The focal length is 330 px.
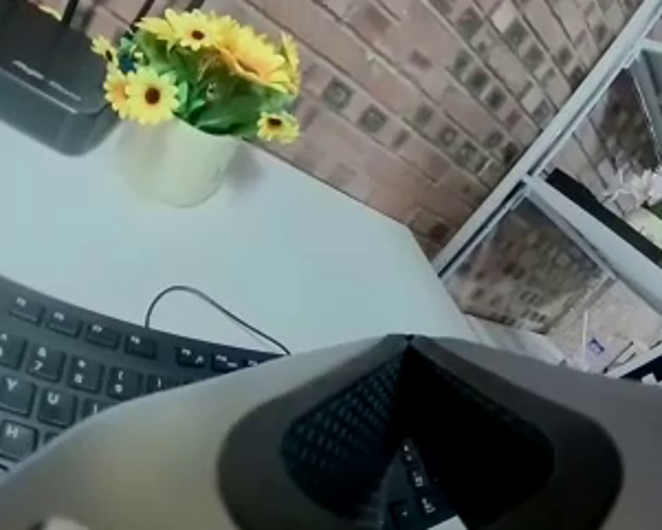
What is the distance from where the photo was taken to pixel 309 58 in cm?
44.2

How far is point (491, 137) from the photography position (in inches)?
23.44

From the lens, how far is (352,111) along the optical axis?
0.513 meters

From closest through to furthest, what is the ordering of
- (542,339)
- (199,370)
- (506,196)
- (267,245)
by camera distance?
(199,370) → (267,245) → (506,196) → (542,339)

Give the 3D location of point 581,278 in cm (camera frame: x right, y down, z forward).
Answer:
(96.6, 10.5, 110.1)

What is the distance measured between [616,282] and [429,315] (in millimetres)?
1210

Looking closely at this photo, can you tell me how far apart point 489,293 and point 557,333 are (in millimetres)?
650

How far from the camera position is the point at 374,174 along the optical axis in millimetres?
607

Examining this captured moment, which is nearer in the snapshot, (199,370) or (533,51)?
(199,370)

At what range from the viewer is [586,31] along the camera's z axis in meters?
0.448

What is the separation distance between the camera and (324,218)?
49.6 centimetres

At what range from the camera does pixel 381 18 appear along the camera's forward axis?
0.411 m

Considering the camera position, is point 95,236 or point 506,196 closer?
point 95,236

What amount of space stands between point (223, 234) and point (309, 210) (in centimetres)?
17.5

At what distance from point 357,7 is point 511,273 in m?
0.859

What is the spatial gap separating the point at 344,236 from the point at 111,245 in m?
0.314

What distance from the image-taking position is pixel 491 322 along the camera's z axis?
1093mm

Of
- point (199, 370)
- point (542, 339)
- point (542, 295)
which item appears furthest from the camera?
point (542, 339)

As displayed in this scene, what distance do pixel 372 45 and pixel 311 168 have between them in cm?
23.7

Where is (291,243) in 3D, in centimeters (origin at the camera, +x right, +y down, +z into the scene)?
(-4.7, -2.5, 39.8)

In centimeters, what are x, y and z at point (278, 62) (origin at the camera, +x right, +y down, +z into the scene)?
(-5.7, -18.7, 27.9)

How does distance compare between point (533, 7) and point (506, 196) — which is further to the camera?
point (506, 196)

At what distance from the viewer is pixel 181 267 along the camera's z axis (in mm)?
273
